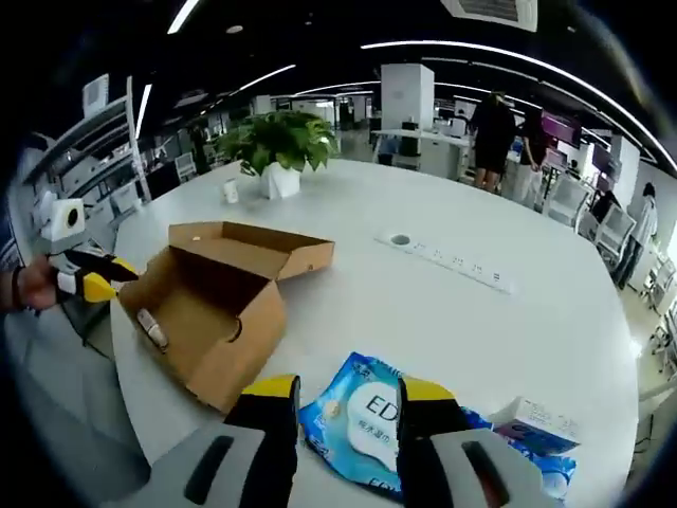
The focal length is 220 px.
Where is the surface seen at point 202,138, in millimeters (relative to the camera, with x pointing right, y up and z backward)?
(-3731, 3474, -4076)

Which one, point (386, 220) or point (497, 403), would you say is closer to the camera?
point (497, 403)

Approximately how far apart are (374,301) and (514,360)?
23.1 centimetres

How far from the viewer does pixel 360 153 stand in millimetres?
4241

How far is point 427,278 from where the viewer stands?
1.206ft

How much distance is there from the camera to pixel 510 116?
146.8 centimetres

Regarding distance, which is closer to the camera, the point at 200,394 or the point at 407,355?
the point at 200,394

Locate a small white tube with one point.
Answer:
(152, 328)

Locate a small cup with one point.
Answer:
(231,191)

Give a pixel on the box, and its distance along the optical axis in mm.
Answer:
(212, 307), 326 mm

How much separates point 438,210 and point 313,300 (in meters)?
0.454

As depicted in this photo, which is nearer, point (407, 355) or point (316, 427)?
point (316, 427)

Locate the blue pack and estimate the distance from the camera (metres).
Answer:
(365, 418), 0.171 metres

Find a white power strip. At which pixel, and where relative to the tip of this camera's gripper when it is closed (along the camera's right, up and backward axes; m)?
[456, 265], offset (0.197, 0.071, -0.266)

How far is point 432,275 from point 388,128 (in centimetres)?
562.2

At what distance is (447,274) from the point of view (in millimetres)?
374

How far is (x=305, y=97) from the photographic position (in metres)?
4.703

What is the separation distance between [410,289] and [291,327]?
194 millimetres

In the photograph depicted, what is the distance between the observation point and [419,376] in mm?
237

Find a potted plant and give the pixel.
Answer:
(277,143)

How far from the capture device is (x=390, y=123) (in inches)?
178.09

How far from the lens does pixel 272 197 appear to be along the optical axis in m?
0.681

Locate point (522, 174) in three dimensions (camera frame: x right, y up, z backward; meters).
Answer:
(1.960, 1.115, -1.770)
